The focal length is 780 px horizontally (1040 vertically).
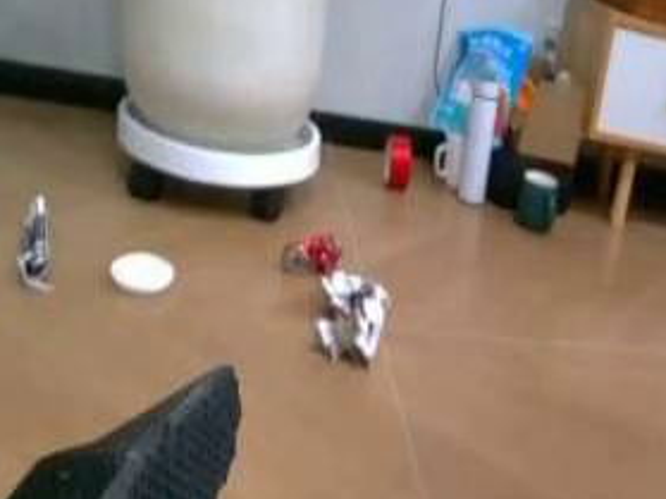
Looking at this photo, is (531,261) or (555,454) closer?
(555,454)

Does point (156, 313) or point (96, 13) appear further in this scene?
point (96, 13)

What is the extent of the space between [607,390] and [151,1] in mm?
938

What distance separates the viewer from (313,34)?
154.9 centimetres

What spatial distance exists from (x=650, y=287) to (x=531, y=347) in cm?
45.0

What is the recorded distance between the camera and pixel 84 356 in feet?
3.650

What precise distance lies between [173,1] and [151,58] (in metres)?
0.095

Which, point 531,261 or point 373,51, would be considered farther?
point 373,51

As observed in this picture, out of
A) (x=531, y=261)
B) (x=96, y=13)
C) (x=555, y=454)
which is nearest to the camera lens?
(x=555, y=454)

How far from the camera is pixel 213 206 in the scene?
5.313 ft

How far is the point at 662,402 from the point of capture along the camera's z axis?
1.183 meters

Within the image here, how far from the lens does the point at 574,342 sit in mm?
1318

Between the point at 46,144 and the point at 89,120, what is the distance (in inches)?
6.75

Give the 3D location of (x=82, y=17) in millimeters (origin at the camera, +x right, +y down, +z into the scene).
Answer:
(-557, -388, 1960)

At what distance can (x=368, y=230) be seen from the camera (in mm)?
1621

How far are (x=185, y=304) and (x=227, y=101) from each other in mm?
343

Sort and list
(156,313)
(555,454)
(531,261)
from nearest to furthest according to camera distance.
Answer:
(555,454), (156,313), (531,261)

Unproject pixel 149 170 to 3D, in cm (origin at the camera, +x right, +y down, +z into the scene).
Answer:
(-34.2, -10.7, 159.4)

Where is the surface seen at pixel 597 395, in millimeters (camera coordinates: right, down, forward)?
(427, 174, 1181)

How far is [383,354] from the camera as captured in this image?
121.1cm

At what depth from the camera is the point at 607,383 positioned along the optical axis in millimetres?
1213

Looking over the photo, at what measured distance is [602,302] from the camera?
1.476 m

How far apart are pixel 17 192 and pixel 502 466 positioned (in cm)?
99.6
